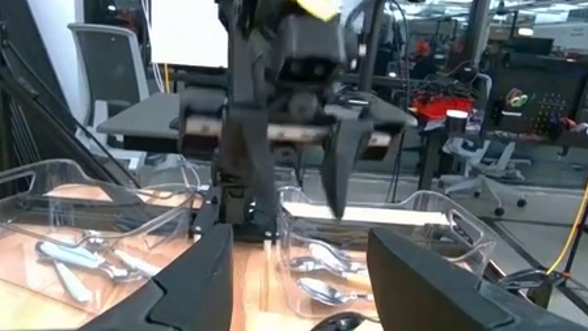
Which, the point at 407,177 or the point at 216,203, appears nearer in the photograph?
the point at 216,203

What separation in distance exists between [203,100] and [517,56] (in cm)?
218.7

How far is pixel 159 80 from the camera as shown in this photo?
9.933 ft

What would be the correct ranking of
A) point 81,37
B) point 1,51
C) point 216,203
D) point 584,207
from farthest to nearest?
point 584,207, point 81,37, point 216,203, point 1,51

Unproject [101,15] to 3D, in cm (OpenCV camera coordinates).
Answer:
(-157.5, -122.9, 336.2)

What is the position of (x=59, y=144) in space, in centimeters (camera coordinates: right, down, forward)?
(-34.6, -3.1, 60.2)

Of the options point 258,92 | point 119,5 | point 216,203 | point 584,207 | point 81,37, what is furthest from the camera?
point 119,5

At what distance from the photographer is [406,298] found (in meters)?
0.084

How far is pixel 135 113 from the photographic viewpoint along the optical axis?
118.8 cm

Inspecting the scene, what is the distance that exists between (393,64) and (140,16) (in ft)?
6.711

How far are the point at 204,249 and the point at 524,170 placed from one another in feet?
13.352

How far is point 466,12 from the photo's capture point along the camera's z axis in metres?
3.460

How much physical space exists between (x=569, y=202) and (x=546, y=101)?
1847 mm

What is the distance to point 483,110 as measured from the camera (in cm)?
226.6

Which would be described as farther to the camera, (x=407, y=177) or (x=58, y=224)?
(x=407, y=177)

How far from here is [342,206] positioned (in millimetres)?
312

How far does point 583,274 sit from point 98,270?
2853 mm

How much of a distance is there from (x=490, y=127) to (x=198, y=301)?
94.06 inches

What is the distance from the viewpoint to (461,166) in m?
3.586

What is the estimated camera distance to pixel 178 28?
296.5 centimetres

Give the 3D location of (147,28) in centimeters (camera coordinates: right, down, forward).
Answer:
(-107.7, -100.6, 303.9)

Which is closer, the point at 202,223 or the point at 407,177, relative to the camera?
the point at 202,223

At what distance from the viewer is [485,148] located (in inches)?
130.21
